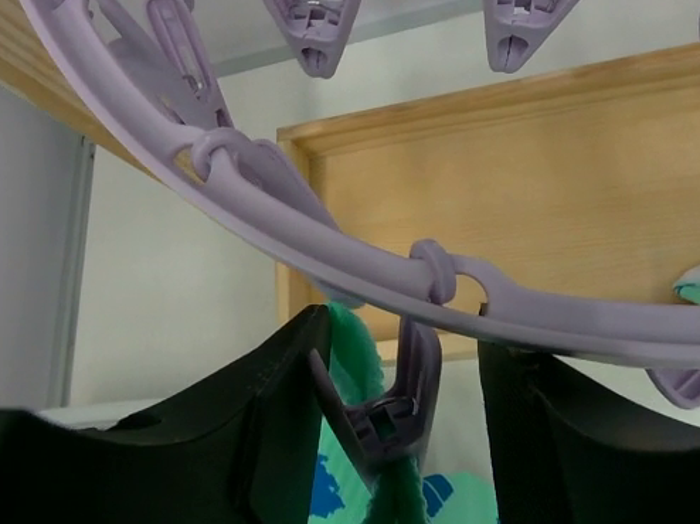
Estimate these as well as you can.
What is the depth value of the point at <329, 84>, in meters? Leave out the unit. 0.612
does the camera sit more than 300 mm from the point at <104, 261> yes
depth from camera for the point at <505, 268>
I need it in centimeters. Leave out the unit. 48.5
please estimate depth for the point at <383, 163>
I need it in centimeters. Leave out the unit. 55.4
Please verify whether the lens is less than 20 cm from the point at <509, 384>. yes
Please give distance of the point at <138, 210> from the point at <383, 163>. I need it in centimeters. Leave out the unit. 29.7
